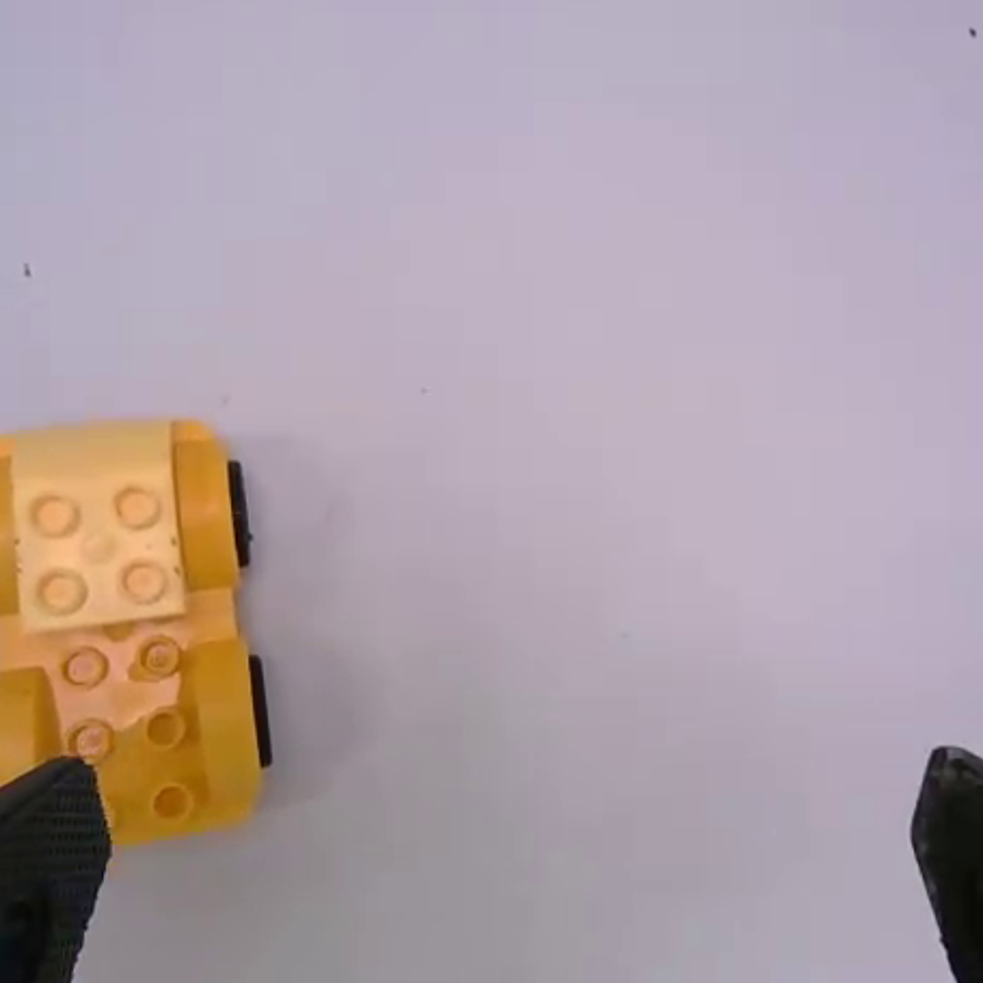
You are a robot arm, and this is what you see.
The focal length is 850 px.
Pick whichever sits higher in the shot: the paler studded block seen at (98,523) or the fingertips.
the paler studded block seen at (98,523)

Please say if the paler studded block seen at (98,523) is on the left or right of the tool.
left

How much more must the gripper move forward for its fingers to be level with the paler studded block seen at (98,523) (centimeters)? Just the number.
9

